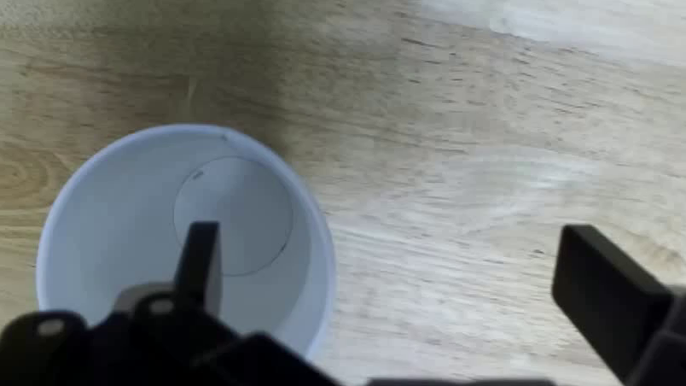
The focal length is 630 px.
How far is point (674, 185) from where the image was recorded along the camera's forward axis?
328 mm

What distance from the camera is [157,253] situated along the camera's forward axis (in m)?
0.276

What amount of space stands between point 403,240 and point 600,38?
13.7 cm

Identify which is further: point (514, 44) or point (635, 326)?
point (514, 44)

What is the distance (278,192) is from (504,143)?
0.115 metres

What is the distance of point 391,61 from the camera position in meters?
0.311

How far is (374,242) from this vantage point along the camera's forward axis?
321mm

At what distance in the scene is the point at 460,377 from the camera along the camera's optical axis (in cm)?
33.2

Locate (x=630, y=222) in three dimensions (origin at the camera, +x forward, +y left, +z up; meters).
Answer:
(0.329, -0.141, -0.014)

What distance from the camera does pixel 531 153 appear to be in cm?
32.1

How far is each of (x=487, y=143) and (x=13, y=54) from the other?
241 millimetres

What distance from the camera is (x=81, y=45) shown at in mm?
299

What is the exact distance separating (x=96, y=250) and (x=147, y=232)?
5.7cm

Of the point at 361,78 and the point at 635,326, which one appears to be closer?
the point at 635,326

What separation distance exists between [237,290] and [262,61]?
0.375 feet

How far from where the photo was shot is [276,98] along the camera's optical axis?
30.9cm

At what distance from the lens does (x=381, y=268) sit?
32.3 cm

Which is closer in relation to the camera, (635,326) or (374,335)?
(635,326)

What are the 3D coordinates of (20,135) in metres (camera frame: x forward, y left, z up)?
(0.301, 0.164, 0.029)

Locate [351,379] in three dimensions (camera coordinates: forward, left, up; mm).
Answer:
(328, -3, -96)

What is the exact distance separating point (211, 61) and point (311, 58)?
0.163ft
